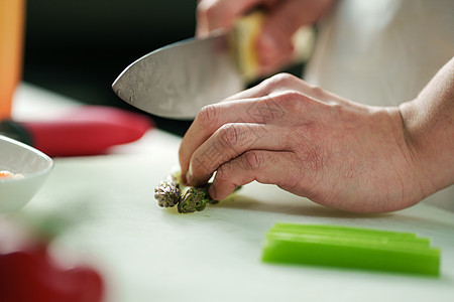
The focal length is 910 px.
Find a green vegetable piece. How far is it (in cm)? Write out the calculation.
Position in the image: (351, 248)
Edges: (266, 242), (438, 256)
Apparent size = √((438 - 266)² + (256 - 242)²) = 173 px
Physical size ≈ 8.4 cm
Depth = focal length · physical size / apparent size = 910 · 8.4 / 173 = 44.2 cm
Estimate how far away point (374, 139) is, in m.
0.517
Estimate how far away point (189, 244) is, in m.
0.469
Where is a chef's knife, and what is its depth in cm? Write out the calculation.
Position in the image: (193, 71)
Edges: (124, 100), (253, 45)
Apparent size = √((253 - 124)² + (100 - 45)²) = 140 px
Physical size ≈ 9.9 cm
Depth = focal length · physical size / apparent size = 910 · 9.9 / 140 = 64.3 cm
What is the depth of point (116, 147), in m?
0.704
